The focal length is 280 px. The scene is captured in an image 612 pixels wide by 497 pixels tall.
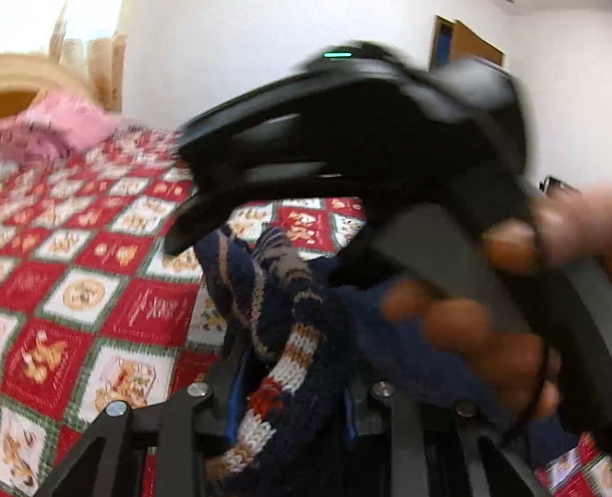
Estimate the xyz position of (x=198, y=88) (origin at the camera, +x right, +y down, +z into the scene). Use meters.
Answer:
(-0.825, -1.283, 1.819)

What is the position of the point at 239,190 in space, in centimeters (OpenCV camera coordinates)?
(-2.6, -2.3, 10.5)

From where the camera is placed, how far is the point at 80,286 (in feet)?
0.792

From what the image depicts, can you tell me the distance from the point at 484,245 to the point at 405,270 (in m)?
0.028

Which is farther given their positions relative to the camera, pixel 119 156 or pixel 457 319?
pixel 119 156

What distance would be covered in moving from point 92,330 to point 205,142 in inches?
9.24

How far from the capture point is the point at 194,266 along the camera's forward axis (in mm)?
328

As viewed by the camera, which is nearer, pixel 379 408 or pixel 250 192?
pixel 379 408

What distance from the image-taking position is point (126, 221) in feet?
1.291

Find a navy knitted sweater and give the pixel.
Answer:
(291, 319)

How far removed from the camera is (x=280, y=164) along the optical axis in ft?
0.331

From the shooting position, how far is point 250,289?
11.0 centimetres

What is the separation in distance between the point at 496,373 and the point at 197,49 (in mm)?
2446

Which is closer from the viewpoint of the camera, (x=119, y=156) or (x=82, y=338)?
(x=82, y=338)

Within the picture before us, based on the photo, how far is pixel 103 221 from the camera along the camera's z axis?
0.374m

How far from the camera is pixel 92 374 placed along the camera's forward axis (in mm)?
165

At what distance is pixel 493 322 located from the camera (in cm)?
6.5

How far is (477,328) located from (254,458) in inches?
2.93
